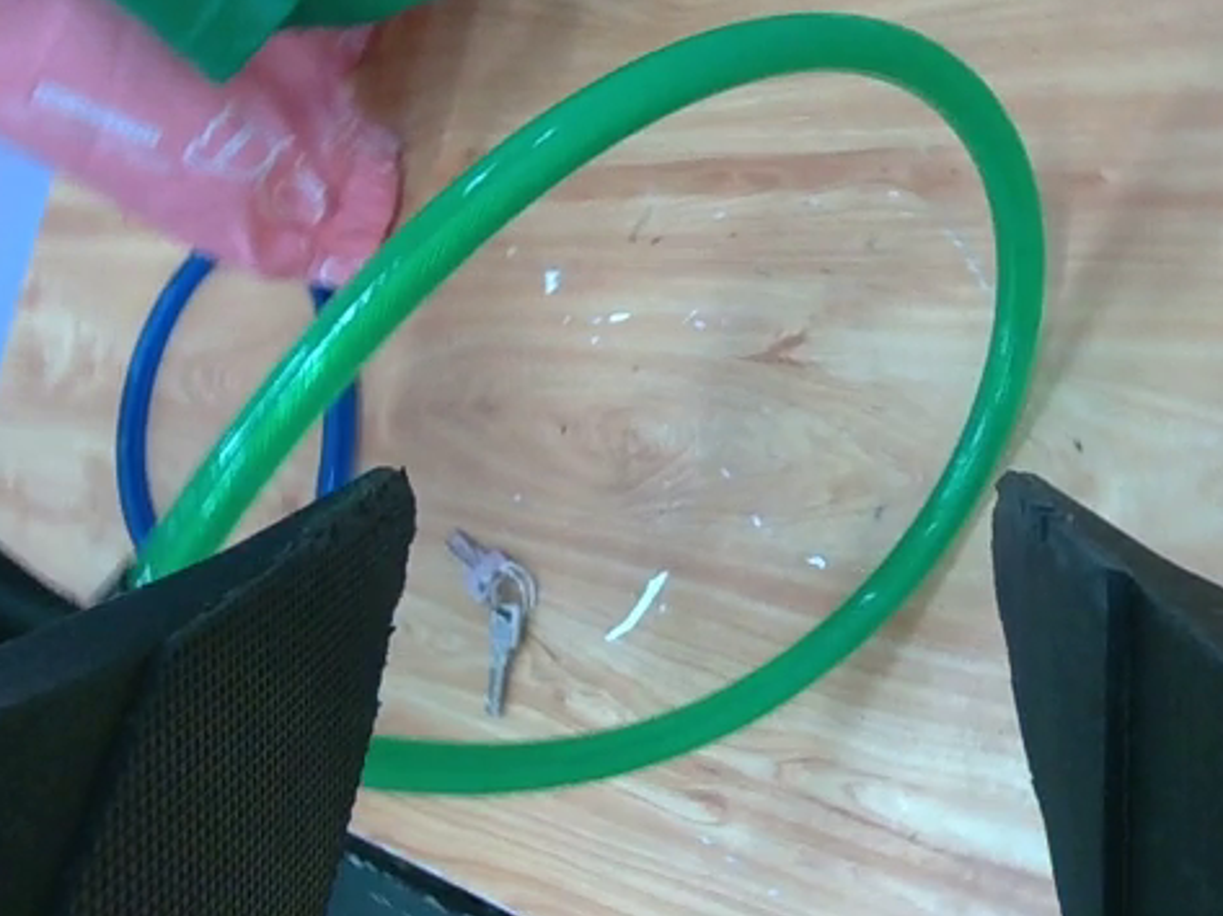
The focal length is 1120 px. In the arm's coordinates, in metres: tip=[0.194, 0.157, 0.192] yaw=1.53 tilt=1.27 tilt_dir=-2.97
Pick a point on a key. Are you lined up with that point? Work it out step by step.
Key: pixel (510, 609)
Going straight down, the gripper lands at: (1101, 623)
Gap right in the picture: about -0.213 m
Gap up in the picture: about 0.015 m
Picture right, in the arm's axes = (cos(yaw), sin(yaw)) = (cos(1.53), sin(1.53)) = (0.041, 0.999)
Picture up, in the arm's axes = (-sin(yaw), cos(yaw)) = (-0.999, 0.041)
Move = gap right * picture right + gap up * picture up = -0.213 * (0.041, 0.999) + 0.015 * (-0.999, 0.041) = (-0.024, -0.212) m
Goal = tip + move = (0.194, 0.157) + (-0.024, -0.212) = (0.170, -0.055) m
Distance to move = sqrt((-0.024)^2 + (-0.212)^2) = 0.213 m
Lined up (within 0.02 m)? 0.213 >= 0.02, so no
